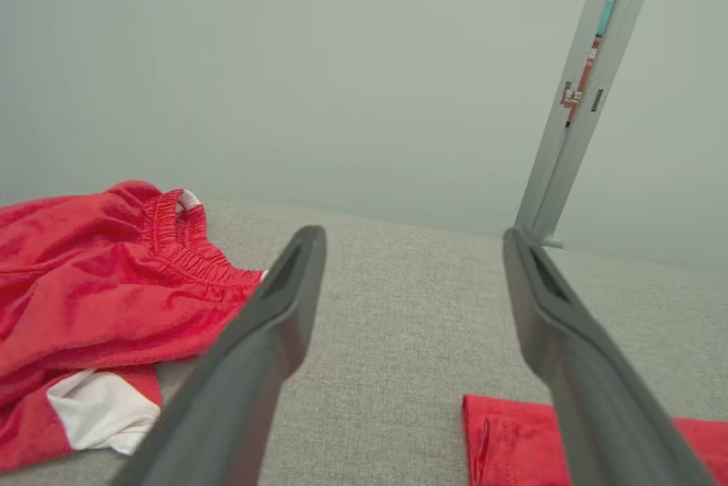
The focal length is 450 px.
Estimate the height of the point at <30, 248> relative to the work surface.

4 cm

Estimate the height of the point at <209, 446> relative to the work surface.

15 cm

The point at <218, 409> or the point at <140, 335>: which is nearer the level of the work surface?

the point at <140, 335>

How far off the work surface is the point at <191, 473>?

15 cm

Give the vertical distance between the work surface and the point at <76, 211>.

5 cm

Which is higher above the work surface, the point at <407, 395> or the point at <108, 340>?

the point at <108, 340>

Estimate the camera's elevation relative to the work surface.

21 cm

